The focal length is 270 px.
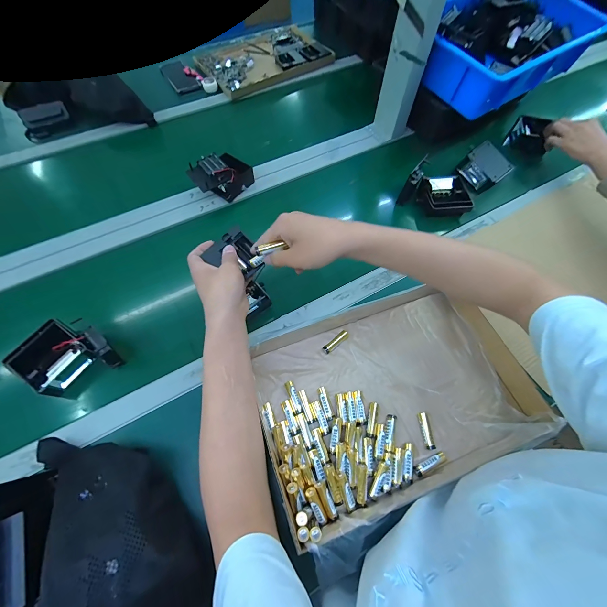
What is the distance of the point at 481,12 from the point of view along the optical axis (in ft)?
2.089

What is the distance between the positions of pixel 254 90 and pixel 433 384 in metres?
0.965

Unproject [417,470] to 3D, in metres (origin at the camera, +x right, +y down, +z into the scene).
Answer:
(0.157, 0.230, 0.376)

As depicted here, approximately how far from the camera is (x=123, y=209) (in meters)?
0.813

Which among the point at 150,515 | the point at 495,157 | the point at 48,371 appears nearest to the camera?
the point at 150,515

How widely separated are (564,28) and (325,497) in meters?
1.143

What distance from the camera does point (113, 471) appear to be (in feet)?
1.163

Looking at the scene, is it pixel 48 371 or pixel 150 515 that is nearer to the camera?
pixel 150 515

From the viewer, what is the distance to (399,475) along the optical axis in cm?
37.4

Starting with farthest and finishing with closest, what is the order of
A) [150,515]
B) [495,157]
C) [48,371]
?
[495,157]
[48,371]
[150,515]

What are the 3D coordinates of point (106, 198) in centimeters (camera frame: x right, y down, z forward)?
(-57.0, -30.3, 78.9)

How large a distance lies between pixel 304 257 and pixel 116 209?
752 millimetres

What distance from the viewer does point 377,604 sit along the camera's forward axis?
0.211 metres

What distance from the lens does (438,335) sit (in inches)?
18.41

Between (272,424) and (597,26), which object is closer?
(272,424)

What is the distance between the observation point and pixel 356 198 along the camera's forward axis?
38.69 inches

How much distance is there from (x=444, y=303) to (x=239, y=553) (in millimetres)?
458

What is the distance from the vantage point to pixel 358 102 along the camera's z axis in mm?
1018

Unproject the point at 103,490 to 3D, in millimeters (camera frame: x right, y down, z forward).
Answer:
(-249, 233, 340)

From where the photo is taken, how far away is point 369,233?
13.17 inches

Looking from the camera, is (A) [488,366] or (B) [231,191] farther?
(B) [231,191]

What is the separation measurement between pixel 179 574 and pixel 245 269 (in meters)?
0.371

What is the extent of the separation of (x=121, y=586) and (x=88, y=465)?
149 millimetres
